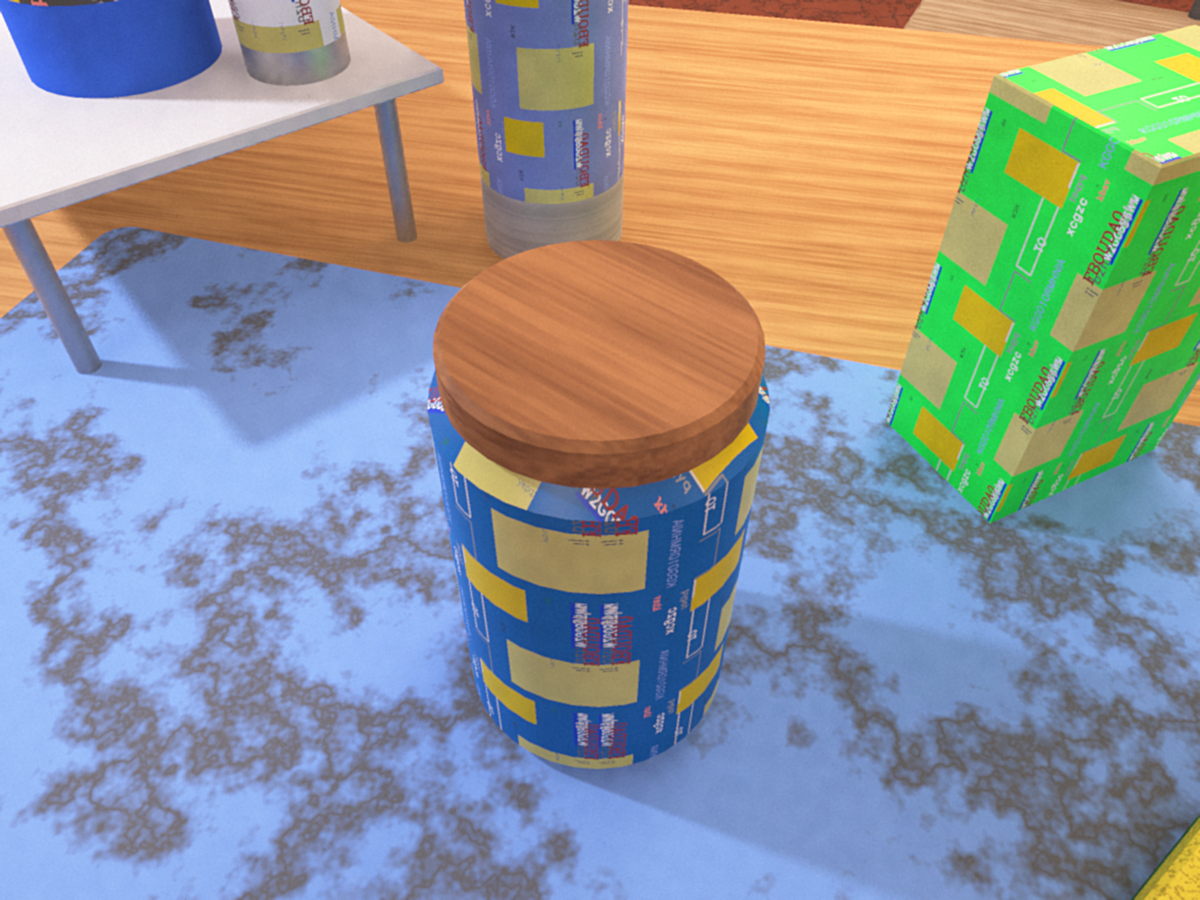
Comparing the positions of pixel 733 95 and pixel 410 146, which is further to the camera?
pixel 733 95

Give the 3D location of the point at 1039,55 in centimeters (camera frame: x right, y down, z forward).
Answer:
(32.6, -29.2, 68.8)

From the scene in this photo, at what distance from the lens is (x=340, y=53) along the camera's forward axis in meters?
0.43

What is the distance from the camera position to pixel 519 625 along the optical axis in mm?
246

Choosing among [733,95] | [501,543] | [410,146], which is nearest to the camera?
[501,543]

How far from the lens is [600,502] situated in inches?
8.13

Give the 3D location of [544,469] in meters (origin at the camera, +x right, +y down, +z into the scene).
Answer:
(-0.012, 0.004, 0.202)

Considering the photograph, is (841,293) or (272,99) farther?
(841,293)

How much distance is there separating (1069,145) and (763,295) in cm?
20.4

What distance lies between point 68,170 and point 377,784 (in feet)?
0.89

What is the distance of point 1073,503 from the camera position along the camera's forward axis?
15.02 inches

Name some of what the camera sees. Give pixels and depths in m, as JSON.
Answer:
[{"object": "jar", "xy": [597, 489], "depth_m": 0.207}]

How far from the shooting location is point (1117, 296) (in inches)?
11.73

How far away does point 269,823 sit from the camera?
0.29 meters

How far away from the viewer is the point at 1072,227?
0.29 meters

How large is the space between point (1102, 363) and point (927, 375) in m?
0.07

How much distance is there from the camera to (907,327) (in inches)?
18.18

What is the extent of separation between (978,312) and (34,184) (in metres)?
0.37
